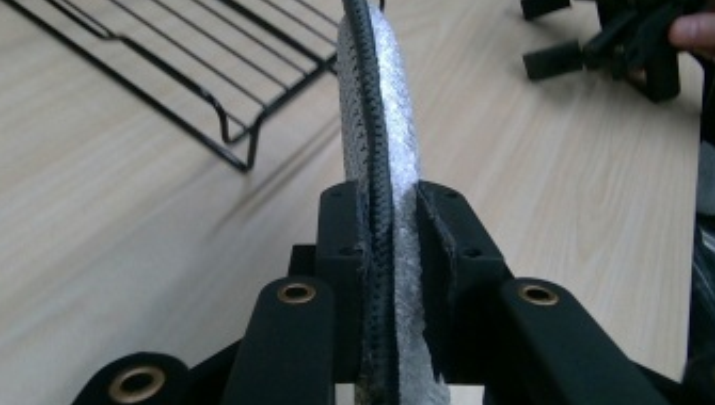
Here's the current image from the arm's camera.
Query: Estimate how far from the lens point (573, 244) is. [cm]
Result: 28.3 cm
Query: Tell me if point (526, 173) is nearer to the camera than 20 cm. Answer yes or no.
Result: no
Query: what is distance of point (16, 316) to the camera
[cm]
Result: 17.1 cm
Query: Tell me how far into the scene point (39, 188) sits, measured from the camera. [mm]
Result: 202 mm
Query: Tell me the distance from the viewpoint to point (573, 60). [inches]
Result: 13.6 in
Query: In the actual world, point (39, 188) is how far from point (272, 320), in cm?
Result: 19.0 cm
